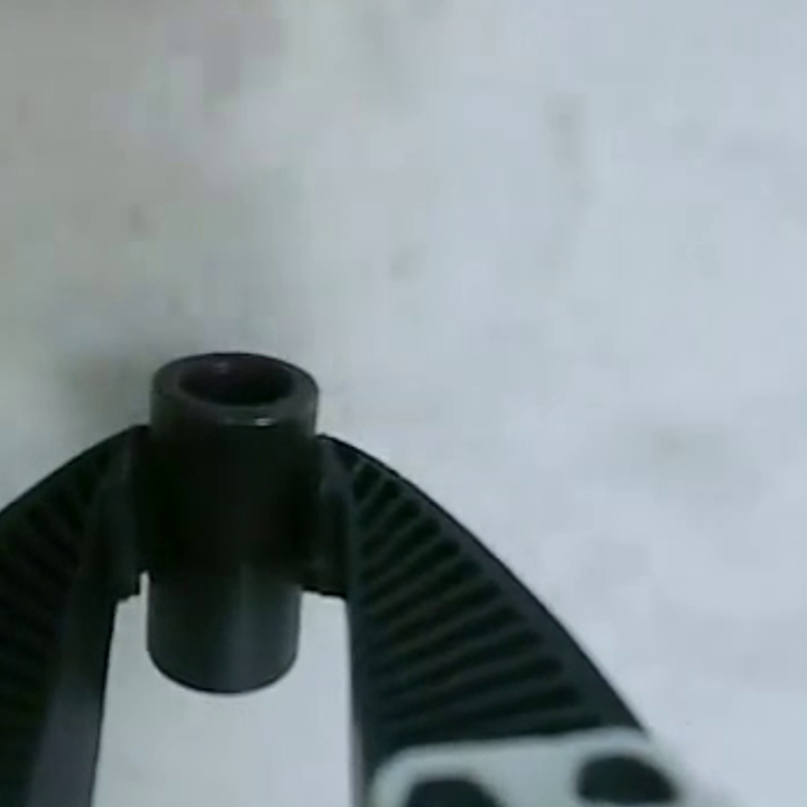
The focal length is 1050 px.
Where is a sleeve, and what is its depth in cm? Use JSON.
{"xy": [229, 529], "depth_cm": 11.8}
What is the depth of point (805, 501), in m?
0.138
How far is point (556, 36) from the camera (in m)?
0.121
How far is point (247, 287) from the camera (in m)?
0.131
